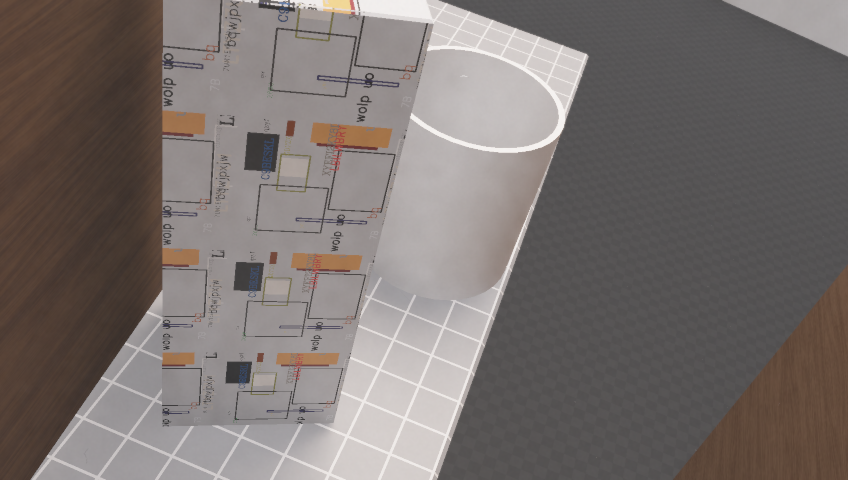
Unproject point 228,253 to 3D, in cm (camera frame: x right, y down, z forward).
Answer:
(-6.5, 0.4, 26.9)

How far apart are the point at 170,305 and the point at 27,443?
0.074 meters

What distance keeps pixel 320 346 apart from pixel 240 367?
3.2 centimetres

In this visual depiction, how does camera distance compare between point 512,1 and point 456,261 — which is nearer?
point 456,261

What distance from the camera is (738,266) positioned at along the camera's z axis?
5.742ft

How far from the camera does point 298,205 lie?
10.20 inches

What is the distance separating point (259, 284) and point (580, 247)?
4.755 feet

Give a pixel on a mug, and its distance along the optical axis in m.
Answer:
[463, 184], 0.365 m

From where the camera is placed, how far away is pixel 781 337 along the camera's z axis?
161.5 cm

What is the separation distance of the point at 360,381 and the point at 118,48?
0.180m

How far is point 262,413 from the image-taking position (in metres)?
0.336

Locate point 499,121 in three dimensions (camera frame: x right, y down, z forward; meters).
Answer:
(0.040, -0.063, 0.433)

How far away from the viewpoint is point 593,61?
2.280 meters

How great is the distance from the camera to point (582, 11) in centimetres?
250.0

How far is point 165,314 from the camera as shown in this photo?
28.5 cm

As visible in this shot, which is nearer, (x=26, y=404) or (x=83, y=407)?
(x=26, y=404)

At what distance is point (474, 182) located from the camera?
0.364 metres

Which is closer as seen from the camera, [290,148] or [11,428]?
[290,148]
